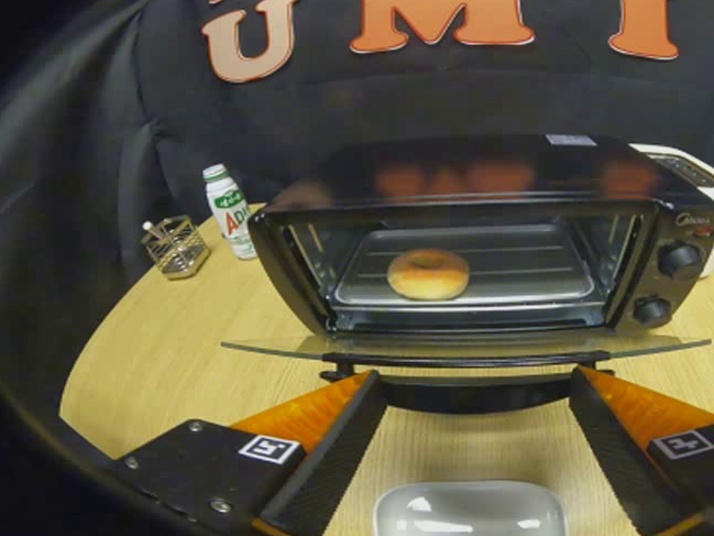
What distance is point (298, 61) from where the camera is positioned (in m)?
0.749

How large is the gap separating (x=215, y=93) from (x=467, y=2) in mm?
726

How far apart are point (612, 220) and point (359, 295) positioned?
24.4 centimetres

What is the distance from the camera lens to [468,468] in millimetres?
236

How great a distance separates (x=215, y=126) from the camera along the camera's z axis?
3.139ft

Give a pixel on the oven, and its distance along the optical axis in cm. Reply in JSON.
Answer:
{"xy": [489, 240], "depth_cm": 38.9}

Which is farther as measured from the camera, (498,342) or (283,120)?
(283,120)

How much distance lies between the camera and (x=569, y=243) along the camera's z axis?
1.134 feet

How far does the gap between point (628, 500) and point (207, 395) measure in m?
0.413

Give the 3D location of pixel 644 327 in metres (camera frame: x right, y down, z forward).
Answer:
(0.257, 0.069, 0.250)

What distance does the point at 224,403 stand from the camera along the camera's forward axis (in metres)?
0.357

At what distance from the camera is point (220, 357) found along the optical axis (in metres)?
0.423

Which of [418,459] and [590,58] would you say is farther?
[590,58]

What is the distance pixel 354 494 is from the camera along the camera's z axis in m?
0.240

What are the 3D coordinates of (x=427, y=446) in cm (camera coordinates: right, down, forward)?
(4.6, 17.1, 26.4)

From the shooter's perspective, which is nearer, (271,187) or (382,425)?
(382,425)

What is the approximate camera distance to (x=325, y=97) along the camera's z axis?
31.59 inches

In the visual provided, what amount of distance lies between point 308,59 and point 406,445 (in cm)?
89.3
